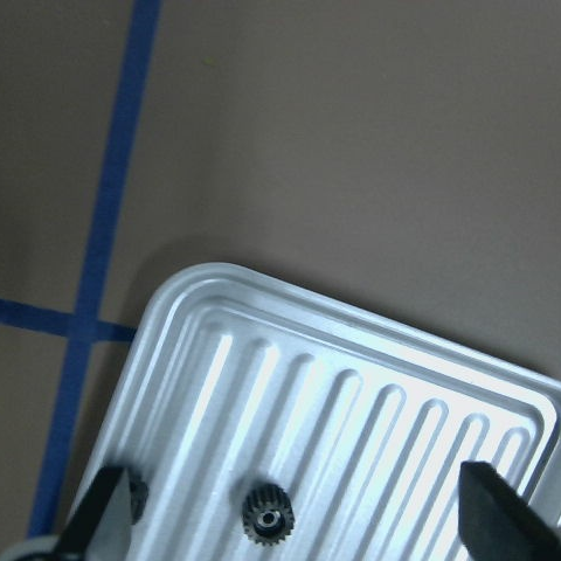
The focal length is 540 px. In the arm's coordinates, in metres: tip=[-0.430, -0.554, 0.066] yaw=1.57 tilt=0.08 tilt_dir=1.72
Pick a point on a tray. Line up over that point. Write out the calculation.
Tray: at (223, 283)
Spot straight below the gripper: (265, 403)
Gap right in the picture ≈ -0.016 m
Gap up in the picture ≈ 0.051 m
Picture right, in the arm's axes = (cos(yaw), sin(yaw)) = (cos(1.57), sin(1.57)) = (0.001, 1.000)
Picture up, in the arm's axes = (-sin(yaw), cos(yaw)) = (-1.000, 0.001)
Move = gap right * picture right + gap up * picture up = -0.016 * (0.001, 1.000) + 0.051 * (-1.000, 0.001) = (-0.051, -0.016) m
New position = tip + move = (-0.430, -0.554) + (-0.051, -0.016) = (-0.481, -0.570) m
Length of the move = sqrt((-0.051)^2 + (-0.016)^2) = 0.053 m
Lined up already (within 0.02 m)? 0.053 >= 0.02, so no
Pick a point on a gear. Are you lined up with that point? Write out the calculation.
Gear: at (269, 514)
Spot straight below the gripper: (265, 403)
Gap right in the picture ≈ 0.000 m
Gap up in the picture ≈ -0.047 m
Picture right, in the arm's axes = (cos(yaw), sin(yaw)) = (cos(1.57), sin(1.57)) = (0.001, 1.000)
Picture up, in the arm's axes = (-sin(yaw), cos(yaw)) = (-1.000, 0.001)
Move = gap right * picture right + gap up * picture up = 0.000 * (0.001, 1.000) + (-0.047) * (-1.000, 0.001) = (0.047, 0.000) m
New position = tip + move = (-0.430, -0.554) + (0.047, 0.000) = (-0.383, -0.554) m
Length of the move = sqrt(0.047^2 + 0.000^2) = 0.047 m
Lined up (within 0.02 m)? 0.047 >= 0.02, so no
